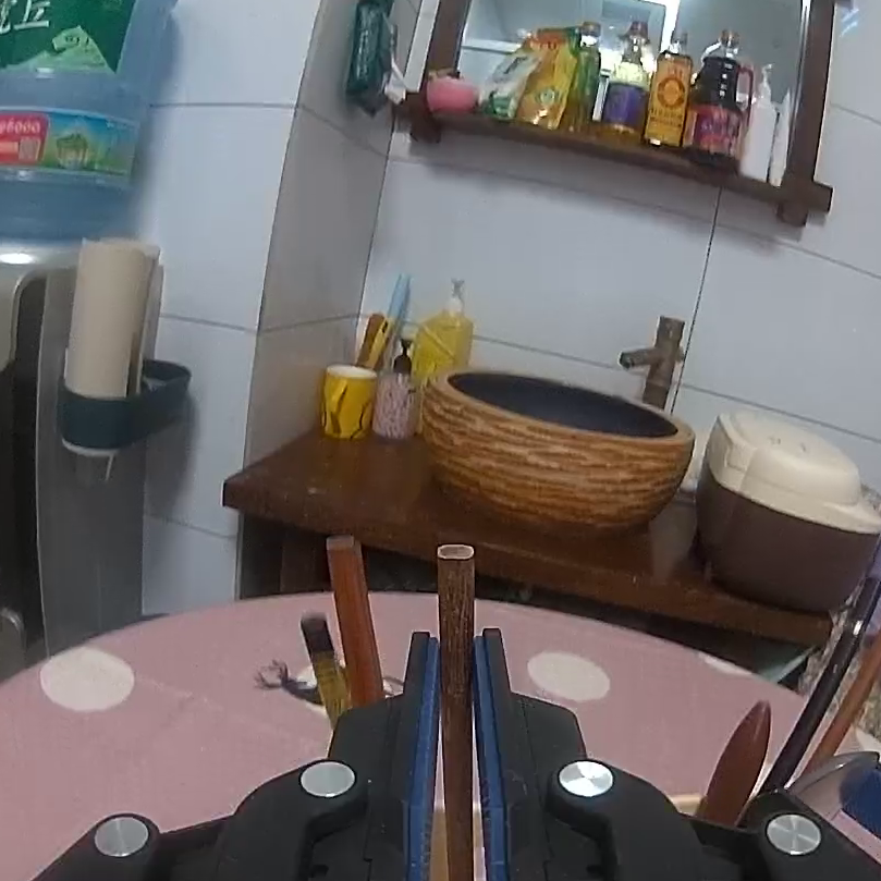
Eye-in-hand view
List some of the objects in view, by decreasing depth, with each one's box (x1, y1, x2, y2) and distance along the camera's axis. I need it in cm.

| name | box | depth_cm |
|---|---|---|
| yellow pump bottle | [412, 280, 474, 387] | 111.8 |
| yellow cup | [320, 365, 378, 439] | 105.8 |
| brown woven basin | [421, 369, 694, 530] | 77.8 |

